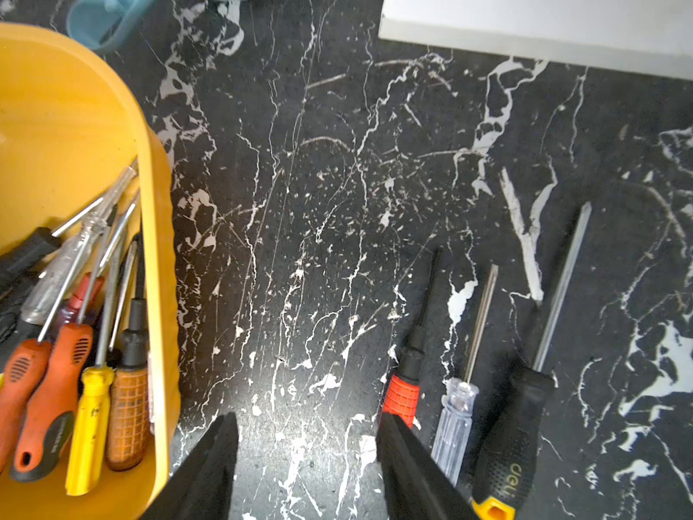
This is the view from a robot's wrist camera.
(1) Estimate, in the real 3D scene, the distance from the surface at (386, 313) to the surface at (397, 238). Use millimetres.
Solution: 47
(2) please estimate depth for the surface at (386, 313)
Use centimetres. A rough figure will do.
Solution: 20
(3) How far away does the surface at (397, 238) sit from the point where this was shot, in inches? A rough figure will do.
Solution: 8
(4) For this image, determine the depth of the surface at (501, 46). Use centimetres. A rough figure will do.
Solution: 20
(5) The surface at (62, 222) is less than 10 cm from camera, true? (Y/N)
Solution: N
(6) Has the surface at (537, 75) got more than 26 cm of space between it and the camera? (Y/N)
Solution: N
